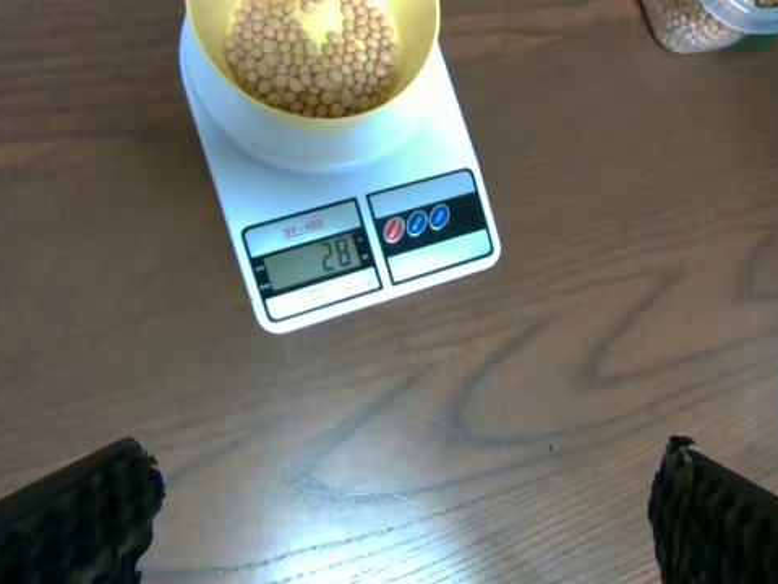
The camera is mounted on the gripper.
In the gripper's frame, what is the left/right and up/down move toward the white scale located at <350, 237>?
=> Aligning the claw with the white scale located at <350, 237> in gripper coordinates takes 3.4 cm to the left and 3.4 cm down.
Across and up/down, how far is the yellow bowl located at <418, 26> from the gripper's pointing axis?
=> To center the yellow bowl located at <418, 26> on the tool axis, the gripper moves 0.4 cm to the right and 7.6 cm up.
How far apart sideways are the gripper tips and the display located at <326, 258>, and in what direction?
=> Maybe 4.8 cm to the left.
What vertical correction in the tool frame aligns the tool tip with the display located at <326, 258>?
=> In the end effector's frame, the vertical correction needed to align with the display located at <326, 258> is 4.4 cm down.
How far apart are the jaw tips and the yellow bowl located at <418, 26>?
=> The fingertips are 25.2 cm from the yellow bowl located at <418, 26>.
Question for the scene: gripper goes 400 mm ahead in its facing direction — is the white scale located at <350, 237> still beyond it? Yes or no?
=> no
